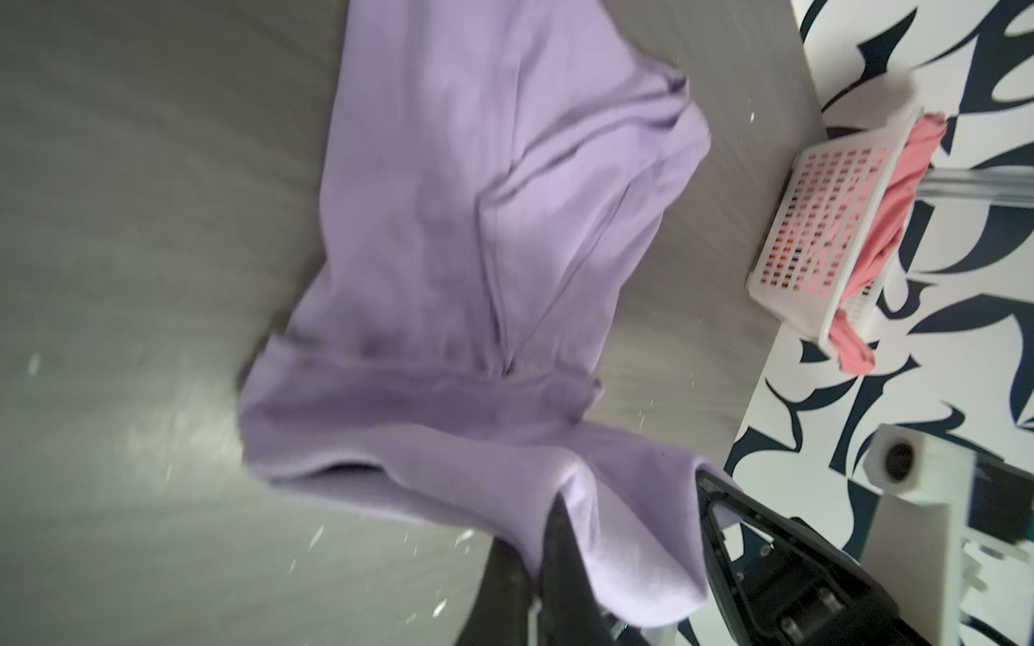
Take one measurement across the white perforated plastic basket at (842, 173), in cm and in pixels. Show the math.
Real size ~ 10.5 cm
Opposite edges: (780, 204), (866, 234)
Size in pixels = sqrt((866 - 780)**2 + (234 - 204)**2) = 91 px
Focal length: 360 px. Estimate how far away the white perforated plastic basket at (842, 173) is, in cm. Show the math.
Distance from the camera = focal length * real size / size in pixels = 360 * 10.5 / 91 = 41.5 cm
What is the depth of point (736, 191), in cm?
40.3
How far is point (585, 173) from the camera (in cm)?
24.4
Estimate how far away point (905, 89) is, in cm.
46.1
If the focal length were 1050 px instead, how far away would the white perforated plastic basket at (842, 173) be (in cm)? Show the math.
Distance from the camera = focal length * real size / size in pixels = 1050 * 10.5 / 91 = 121.2 cm
